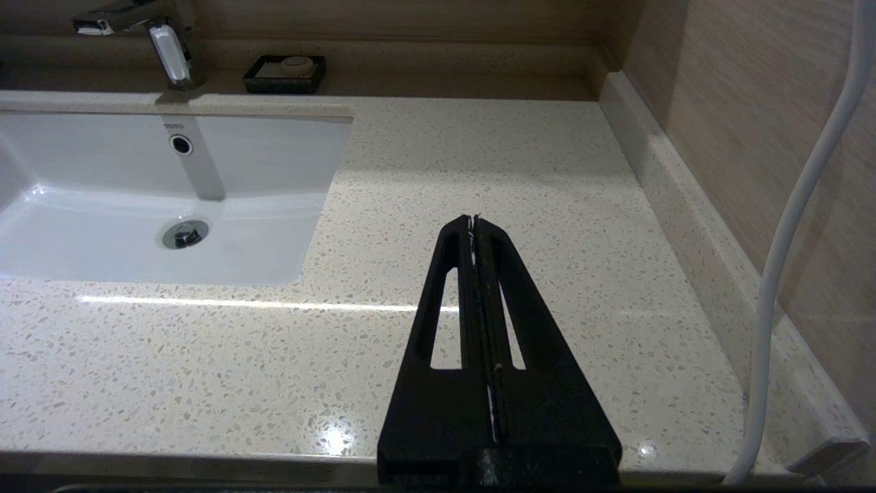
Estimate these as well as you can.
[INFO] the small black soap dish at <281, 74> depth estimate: 0.560 m
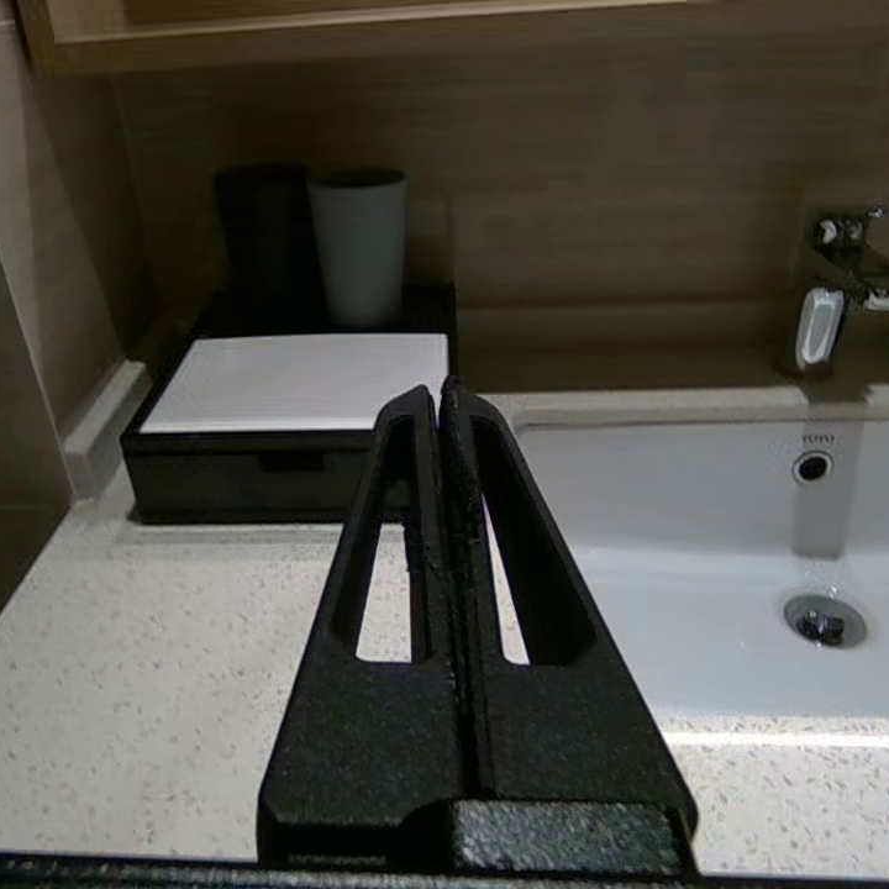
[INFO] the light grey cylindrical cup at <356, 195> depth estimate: 0.573 m
